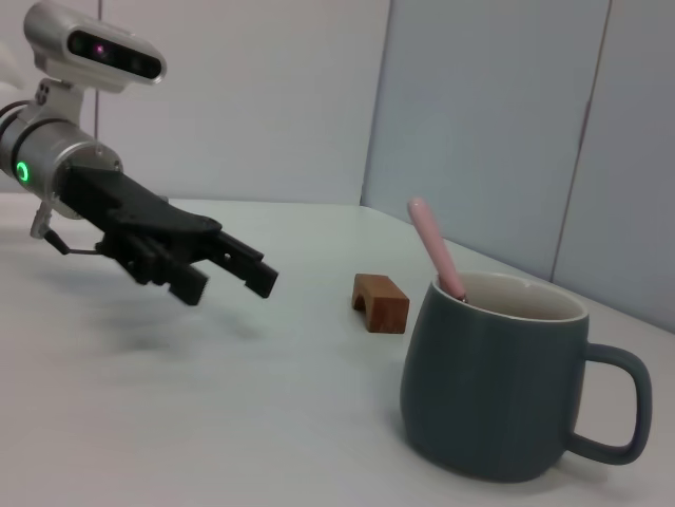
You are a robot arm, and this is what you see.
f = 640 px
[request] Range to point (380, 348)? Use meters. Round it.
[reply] The camera is 0.46 m from point (380, 348).
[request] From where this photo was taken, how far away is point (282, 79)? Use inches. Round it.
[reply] About 35 in.
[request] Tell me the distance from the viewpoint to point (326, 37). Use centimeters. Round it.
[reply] About 91 cm.
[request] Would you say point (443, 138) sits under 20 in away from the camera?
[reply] no
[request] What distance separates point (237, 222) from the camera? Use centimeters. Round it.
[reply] Its depth is about 79 cm.
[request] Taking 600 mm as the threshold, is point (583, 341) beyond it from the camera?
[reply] no
